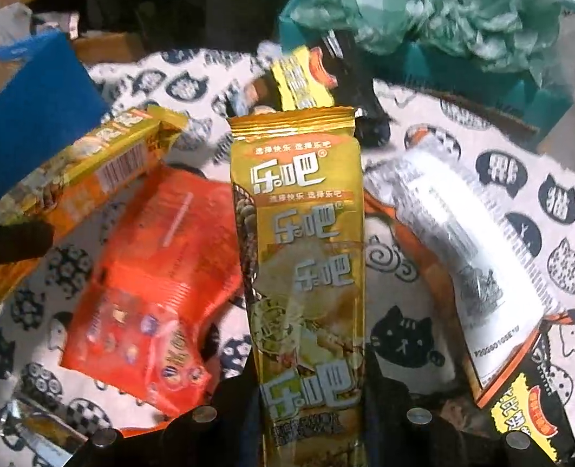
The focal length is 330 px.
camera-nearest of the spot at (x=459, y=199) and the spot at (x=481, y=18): the spot at (x=459, y=199)
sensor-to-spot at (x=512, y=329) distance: 13 centimeters
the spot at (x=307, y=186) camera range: 10 centimeters
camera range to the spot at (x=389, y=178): 16 centimeters
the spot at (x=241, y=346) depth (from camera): 19 centimeters
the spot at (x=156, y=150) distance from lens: 18 centimeters
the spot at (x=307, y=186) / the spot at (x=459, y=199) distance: 9 centimeters
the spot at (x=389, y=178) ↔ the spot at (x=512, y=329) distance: 10 centimeters
